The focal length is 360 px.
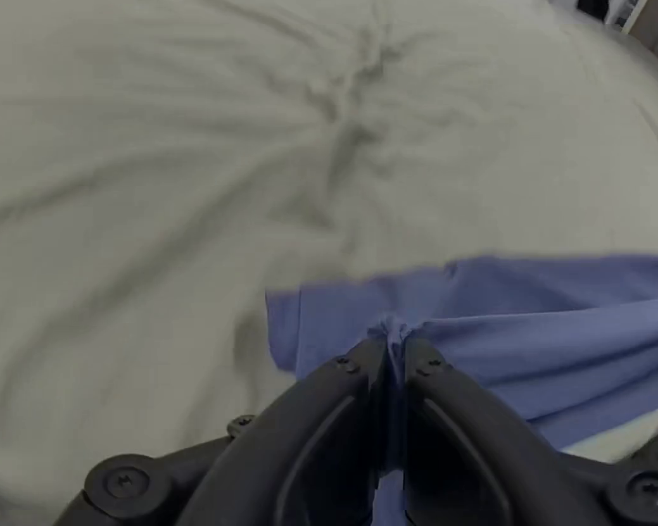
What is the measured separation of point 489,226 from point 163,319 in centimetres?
21.8

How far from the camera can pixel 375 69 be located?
324 mm

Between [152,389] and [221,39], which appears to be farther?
[221,39]

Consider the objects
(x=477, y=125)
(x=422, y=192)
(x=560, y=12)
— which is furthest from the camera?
(x=560, y=12)

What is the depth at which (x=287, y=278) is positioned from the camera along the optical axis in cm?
19.8

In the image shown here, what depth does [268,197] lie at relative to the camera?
0.732 feet

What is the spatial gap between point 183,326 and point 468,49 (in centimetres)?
46.8

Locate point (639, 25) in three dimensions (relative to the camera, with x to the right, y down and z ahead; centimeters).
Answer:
(113.9, -84.6, 76.7)

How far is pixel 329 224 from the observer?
0.724ft

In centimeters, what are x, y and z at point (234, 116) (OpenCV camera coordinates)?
(-7.6, -10.7, 25.5)

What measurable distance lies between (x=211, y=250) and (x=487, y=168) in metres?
0.225

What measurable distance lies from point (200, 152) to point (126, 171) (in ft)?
0.174

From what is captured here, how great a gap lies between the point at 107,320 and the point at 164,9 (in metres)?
0.371

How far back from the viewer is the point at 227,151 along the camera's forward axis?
236mm

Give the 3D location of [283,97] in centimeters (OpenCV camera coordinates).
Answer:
(-4.2, -13.4, 27.5)

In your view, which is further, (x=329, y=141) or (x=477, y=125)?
(x=477, y=125)

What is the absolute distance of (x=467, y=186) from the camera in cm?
25.9

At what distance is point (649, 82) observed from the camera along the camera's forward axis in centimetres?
57.4

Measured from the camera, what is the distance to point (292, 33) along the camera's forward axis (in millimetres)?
337

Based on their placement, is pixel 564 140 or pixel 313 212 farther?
pixel 564 140

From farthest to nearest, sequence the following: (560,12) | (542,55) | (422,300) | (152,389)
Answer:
(560,12)
(542,55)
(422,300)
(152,389)

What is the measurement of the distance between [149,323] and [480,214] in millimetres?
227

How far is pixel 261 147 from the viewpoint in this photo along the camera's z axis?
24.3 centimetres
